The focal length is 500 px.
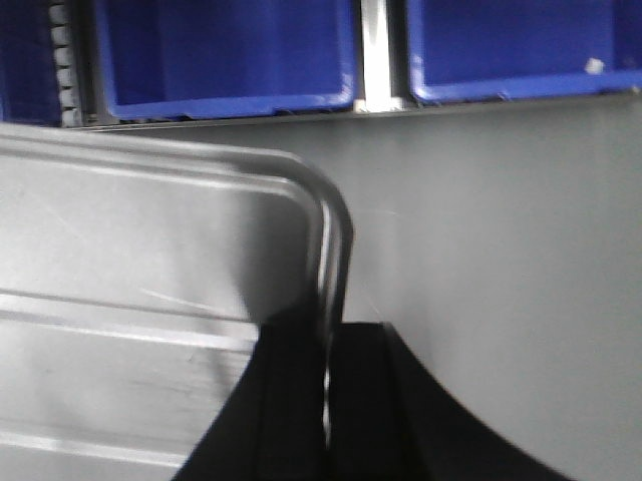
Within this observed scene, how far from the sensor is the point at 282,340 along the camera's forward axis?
10.4cm

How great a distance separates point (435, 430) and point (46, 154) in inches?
4.25

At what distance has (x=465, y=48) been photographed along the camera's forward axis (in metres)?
0.854

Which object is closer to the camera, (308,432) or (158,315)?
(308,432)

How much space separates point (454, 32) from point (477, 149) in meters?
0.211

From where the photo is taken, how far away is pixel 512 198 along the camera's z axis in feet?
3.030

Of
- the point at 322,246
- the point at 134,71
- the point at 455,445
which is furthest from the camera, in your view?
the point at 134,71

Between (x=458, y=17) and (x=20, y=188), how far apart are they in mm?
845

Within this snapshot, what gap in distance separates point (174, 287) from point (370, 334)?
0.054 metres

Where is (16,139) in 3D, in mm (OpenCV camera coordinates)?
(-74, -21, 122)

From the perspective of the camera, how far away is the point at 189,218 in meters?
0.122

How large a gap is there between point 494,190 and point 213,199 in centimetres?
87.9

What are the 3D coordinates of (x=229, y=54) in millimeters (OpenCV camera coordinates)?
(-159, -297, 869)

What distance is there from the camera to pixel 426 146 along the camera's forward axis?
922mm

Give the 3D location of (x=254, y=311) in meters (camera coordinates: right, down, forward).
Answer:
(-0.016, 0.022, 0.124)

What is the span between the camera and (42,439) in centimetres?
15.1

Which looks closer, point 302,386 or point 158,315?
point 302,386

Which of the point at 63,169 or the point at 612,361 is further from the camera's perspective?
the point at 612,361

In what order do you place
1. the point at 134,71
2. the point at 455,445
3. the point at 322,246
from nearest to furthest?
the point at 455,445
the point at 322,246
the point at 134,71

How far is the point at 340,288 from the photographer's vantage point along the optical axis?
0.120m

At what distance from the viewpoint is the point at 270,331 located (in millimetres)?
108

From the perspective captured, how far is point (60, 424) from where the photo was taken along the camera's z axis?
0.495ft

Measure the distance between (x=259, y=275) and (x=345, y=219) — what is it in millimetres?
25
